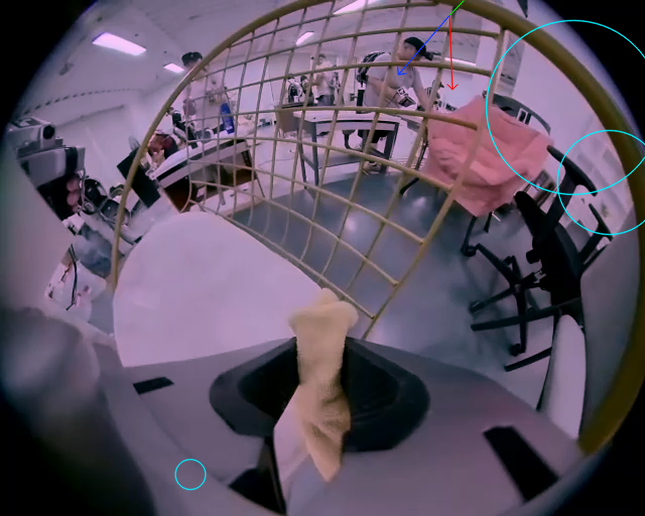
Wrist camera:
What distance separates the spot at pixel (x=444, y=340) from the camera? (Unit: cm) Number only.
49.7
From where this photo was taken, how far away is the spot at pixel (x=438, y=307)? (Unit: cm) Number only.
58.0
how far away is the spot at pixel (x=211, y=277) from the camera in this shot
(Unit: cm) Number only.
19.3
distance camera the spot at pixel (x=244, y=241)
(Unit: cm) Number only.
21.8
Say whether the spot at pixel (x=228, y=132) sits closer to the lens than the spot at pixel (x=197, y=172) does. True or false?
True
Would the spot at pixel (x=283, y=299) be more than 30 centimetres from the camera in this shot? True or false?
False
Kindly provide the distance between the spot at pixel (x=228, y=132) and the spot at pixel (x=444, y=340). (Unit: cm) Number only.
148.5
